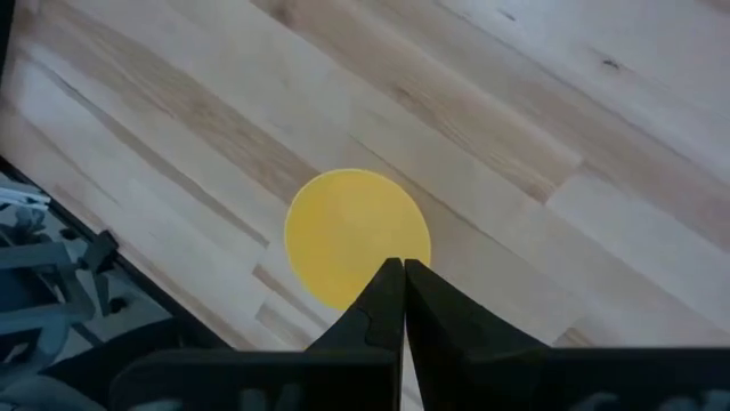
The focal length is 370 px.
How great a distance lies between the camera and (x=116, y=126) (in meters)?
0.395

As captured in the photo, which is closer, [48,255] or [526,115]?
[526,115]

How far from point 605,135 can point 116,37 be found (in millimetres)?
449

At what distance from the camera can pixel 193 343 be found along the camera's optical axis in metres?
0.411

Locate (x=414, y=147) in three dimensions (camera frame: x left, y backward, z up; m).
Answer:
(-0.039, -0.303, 0.049)

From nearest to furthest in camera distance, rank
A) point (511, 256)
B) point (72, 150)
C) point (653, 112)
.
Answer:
point (653, 112), point (511, 256), point (72, 150)

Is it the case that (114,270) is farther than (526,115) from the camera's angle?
Yes

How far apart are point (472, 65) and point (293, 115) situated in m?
0.156

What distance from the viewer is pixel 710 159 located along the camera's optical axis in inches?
9.63

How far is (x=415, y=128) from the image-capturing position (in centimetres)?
29.9

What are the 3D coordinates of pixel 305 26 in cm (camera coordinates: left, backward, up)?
(5.2, -30.9, 15.1)

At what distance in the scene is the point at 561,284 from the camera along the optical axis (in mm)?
292

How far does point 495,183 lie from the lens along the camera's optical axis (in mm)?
290

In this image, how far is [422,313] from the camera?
0.265 ft

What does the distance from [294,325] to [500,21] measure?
0.328 metres

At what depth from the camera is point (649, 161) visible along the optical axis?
0.255 metres

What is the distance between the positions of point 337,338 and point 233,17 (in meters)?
0.345

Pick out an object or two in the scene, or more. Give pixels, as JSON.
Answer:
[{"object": "lone yellow bowl", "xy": [356, 238]}]
